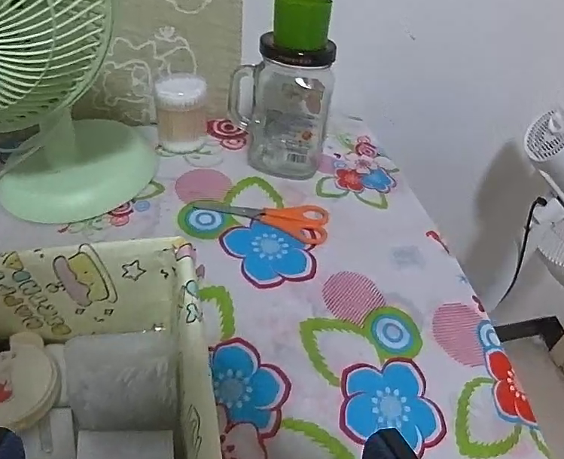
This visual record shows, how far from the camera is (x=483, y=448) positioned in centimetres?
28.7

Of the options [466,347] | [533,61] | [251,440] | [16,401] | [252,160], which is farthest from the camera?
[533,61]

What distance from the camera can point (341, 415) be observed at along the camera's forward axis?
0.964 ft

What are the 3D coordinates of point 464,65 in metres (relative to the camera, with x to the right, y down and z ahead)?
(0.272, -0.243, 0.611)

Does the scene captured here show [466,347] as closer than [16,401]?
No

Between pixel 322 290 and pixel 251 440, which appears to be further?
pixel 322 290

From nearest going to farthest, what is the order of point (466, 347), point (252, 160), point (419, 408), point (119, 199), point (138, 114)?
point (419, 408) < point (466, 347) < point (119, 199) < point (252, 160) < point (138, 114)

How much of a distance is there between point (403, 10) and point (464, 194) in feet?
1.212

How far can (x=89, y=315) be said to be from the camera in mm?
273

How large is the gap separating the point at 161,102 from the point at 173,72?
7.9 cm

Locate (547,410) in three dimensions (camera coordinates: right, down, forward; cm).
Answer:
(81.3, 47.7, 113.4)

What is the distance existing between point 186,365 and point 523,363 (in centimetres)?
134.5

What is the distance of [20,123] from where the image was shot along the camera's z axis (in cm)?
32.6

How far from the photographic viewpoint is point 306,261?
0.396 meters

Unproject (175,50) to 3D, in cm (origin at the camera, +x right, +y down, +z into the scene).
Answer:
(-11.4, -21.2, 50.4)

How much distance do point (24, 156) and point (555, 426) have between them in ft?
4.640

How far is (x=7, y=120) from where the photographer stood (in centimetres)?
31.6

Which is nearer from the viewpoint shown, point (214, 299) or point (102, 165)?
point (214, 299)

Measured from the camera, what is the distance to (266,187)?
0.469m

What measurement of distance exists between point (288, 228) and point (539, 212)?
43.4cm

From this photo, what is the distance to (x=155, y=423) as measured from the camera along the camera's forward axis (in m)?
0.233

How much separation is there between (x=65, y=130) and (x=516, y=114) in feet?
2.205

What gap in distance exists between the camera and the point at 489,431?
0.297 meters
